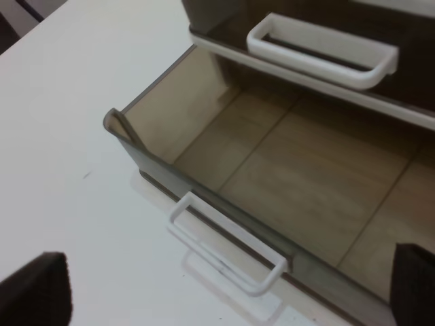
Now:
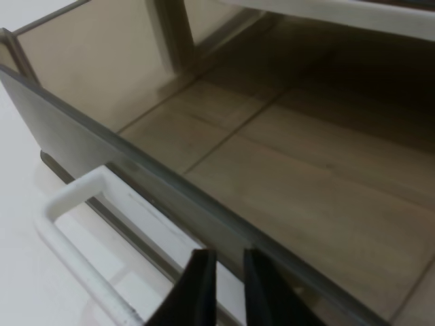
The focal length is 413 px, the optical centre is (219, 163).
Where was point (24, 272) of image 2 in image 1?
[142, 208]
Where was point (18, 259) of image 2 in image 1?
[137, 201]
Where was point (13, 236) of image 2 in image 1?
[132, 189]
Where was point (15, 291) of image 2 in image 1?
[139, 218]
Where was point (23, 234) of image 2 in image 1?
[137, 188]
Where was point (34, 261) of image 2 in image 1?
[146, 203]
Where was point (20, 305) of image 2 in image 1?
[143, 224]
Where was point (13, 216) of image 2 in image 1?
[130, 178]
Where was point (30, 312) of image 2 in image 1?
[148, 228]
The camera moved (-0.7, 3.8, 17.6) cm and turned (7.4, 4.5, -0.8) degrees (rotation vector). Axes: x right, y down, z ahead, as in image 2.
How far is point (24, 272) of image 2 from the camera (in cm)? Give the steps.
In image 1: (142, 208)
Lens distortion: small
Without the rotation = (142, 208) rotated by (-7.4, -4.5, 0.8) degrees = (105, 263)
Shift in x = 105 - 24 = 81 px
Pixels from centre = 105 - 219 = -114 px
Depth = (focal length * move right - pixels from centre * move ahead) / shift = (413 * (-0.7) - (-114) * 17.6) / 81 = (-289.1 - (-2006.4)) / 81 = 1717.3 / 81 = 21.2 cm
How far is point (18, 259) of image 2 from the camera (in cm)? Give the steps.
In image 1: (137, 201)
Lens distortion: small
Without the rotation = (137, 201) rotated by (-7.4, -4.5, 0.8) degrees = (100, 256)
Shift in x = 100 - 18 = 82 px
Pixels from centre = 100 - 219 = -119 px
Depth = (focal length * move right - pixels from centre * move ahead) / shift = (413 * (-0.7) - (-119) * 17.6) / 82 = (-289.1 - (-2094.4)) / 82 = 1805.3 / 82 = 22.0 cm
